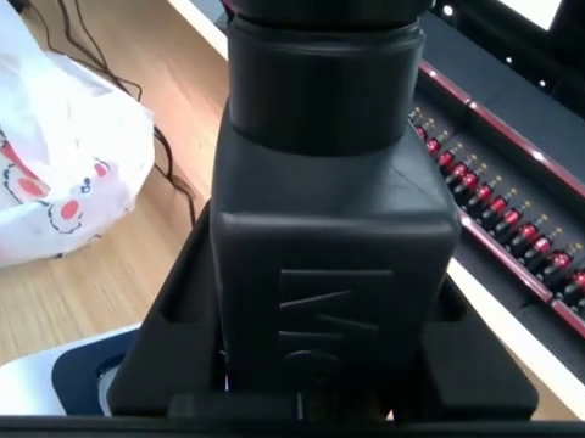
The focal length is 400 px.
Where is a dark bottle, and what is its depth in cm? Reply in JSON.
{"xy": [489, 217], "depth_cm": 184.4}
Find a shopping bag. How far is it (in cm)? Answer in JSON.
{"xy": [18, 138], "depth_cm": 32.9}
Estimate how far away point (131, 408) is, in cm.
6.4
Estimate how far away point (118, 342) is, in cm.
15.1
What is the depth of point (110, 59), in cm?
64.8
